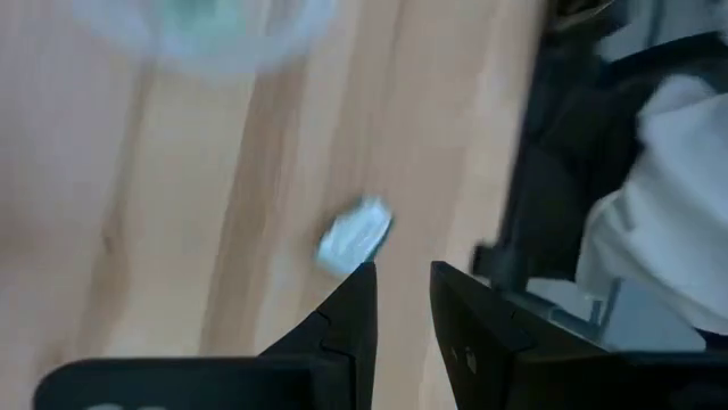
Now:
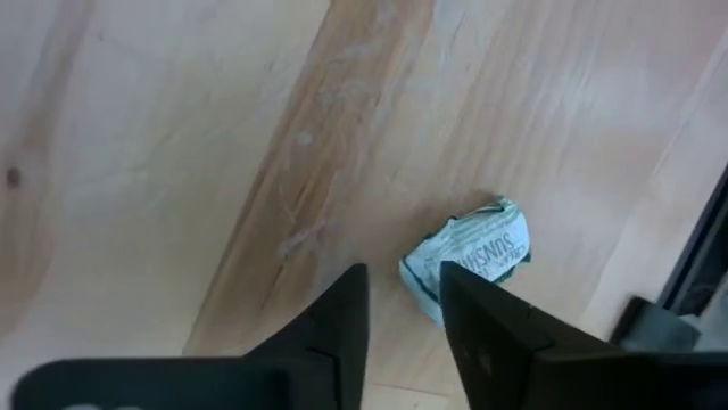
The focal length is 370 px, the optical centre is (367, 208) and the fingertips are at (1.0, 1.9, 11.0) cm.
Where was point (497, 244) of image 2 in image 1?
[366, 222]
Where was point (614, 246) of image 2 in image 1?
[451, 213]
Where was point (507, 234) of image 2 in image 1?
[373, 218]
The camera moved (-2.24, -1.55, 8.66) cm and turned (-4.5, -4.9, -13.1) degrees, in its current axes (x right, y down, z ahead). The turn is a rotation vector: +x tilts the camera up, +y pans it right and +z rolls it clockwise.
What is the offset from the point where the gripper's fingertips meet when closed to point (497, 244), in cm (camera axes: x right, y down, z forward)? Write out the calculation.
In image 1: (366, 222)
Lens distortion: small
Without the rotation = (366, 222) rotated by (4.5, 4.9, 13.1) degrees = (398, 196)
Disparity in x = 398 − 497 = -99 px
Pixels from centre = 398 − 367 = 31 px
Depth = (focal length × move right − pixels from centre × move ahead) / disparity = (370 × (-2.24) − 31 × 8.66) / (-99) = (-828.8 − 268.46) / (-99) = -1097.26 / (-99) = 11.1 cm
Right of the camera = (x − centre x) × depth / focal length = (497 − 367) × 11.1 / 370 = 3.9 cm
Down from the camera = (y − centre y) × depth / focal length = (244 − 208) × 11.1 / 370 = 1.1 cm
From the fingertips = (right, down, depth) − fingertips = (3.9, 1.1, 11.1) − (1.0, 1.9, 11.0) = (2.9, -0.8, 0.1) cm
Between the fingers? maybe
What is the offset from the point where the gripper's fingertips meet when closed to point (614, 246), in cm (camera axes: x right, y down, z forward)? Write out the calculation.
In image 1: (451, 213)
Lens distortion: small
Without the rotation = (451, 213) rotated by (4.5, 4.9, 13.1) degrees = (485, 207)
Disparity in x = 485 − 614 = -129 px
Pixels from centre = 485 − 367 = 118 px
Depth = (focal length × move right − pixels from centre × move ahead) / disparity = (370 × (-2.24) − 118 × 8.66) / (-129) = (-828.8 − 1021.88) / (-129) = -1850.68 / (-129) = 14.3 cm
Right of the camera ≈ 9.7 cm
Down from the camera ≈ 1.5 cm
From the fingertips = (right, down, depth) − fingertips = (9.7, 1.5, 14.3) − (1.0, 1.9, 11.0) = (8.7, -0.4, 3.3) cm
Between the fingers? no
